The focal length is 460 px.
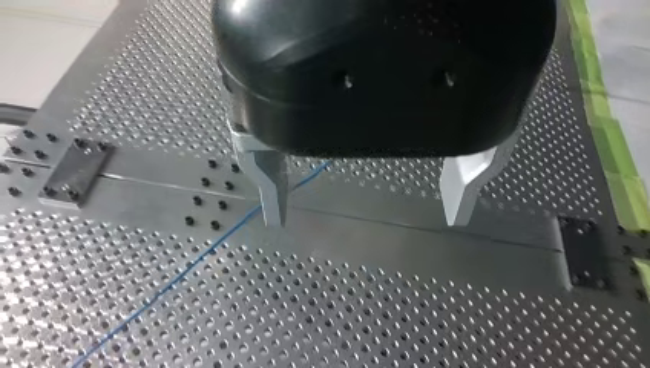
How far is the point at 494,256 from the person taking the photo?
1.815ft

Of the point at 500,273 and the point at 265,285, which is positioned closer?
the point at 265,285

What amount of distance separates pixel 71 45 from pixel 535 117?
173.0 cm

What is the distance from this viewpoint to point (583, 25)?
34.94 inches

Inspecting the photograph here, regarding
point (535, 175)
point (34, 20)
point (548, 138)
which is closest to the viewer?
point (535, 175)

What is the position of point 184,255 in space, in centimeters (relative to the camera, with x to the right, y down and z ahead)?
(-16.3, 6.4, 52.3)

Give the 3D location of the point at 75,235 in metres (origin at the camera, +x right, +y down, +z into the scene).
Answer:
(-0.285, 0.041, 0.524)

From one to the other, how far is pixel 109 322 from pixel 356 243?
274 millimetres

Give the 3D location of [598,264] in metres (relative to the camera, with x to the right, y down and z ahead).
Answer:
(0.319, 0.078, 0.556)

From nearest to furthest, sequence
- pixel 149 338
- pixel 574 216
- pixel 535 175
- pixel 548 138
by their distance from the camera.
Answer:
pixel 149 338 < pixel 574 216 < pixel 535 175 < pixel 548 138

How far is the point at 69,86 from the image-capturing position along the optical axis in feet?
2.185

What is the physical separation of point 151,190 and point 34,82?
4.633 ft

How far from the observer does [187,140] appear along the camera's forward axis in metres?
0.625

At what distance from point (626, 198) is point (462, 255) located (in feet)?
0.861

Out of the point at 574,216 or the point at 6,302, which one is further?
the point at 574,216

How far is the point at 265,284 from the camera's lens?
0.506 metres

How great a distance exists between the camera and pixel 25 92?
161.3 cm

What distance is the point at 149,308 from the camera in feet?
1.571

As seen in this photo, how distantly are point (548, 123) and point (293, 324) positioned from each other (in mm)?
494

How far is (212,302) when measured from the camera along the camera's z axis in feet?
1.603

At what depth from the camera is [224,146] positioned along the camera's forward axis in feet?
2.048

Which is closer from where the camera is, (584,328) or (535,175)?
(584,328)

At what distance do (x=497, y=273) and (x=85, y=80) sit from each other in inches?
24.47
